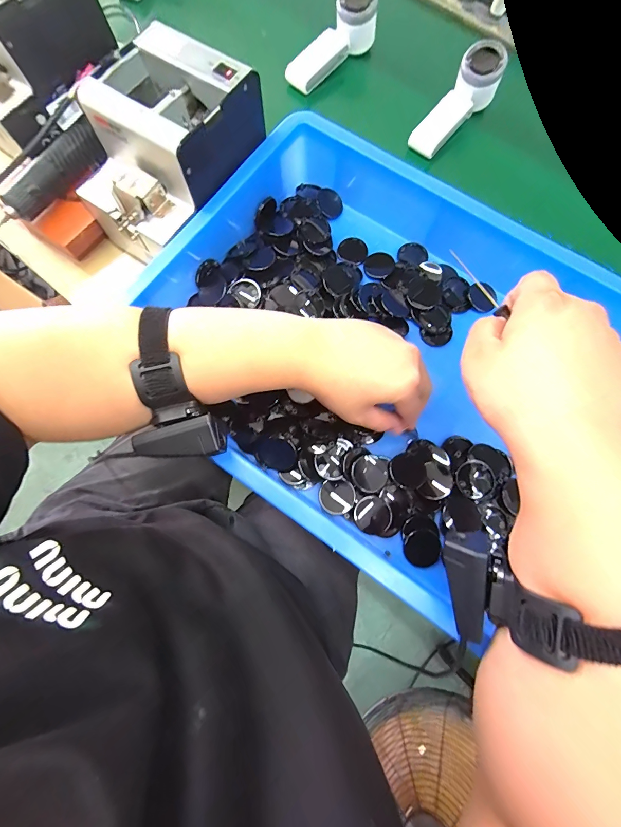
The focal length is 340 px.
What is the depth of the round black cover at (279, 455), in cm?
36.4
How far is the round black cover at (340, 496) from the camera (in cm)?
35.5
